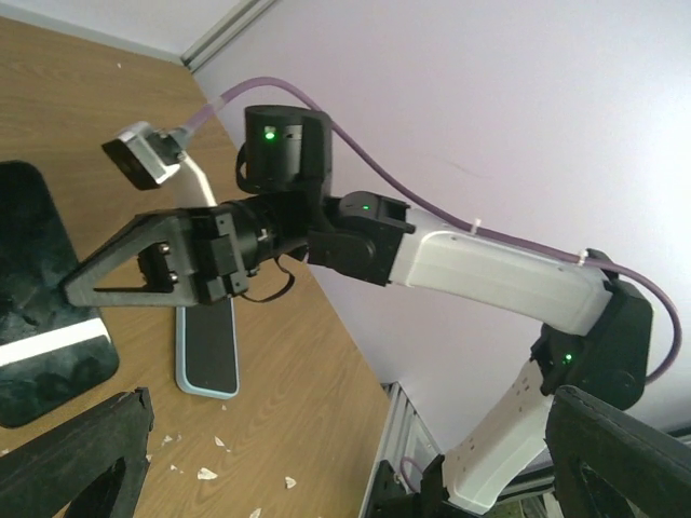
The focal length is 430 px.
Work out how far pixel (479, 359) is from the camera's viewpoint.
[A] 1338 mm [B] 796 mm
[B] 796 mm

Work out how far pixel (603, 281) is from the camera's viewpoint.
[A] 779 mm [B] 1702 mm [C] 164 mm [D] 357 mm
[D] 357 mm

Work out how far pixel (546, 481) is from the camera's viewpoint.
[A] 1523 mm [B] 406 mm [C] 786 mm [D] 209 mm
[C] 786 mm

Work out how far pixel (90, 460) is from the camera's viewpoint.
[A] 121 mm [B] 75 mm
[B] 75 mm

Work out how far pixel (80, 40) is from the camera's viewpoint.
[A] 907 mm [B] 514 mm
[B] 514 mm

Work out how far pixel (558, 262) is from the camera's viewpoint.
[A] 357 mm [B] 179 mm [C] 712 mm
[A] 357 mm

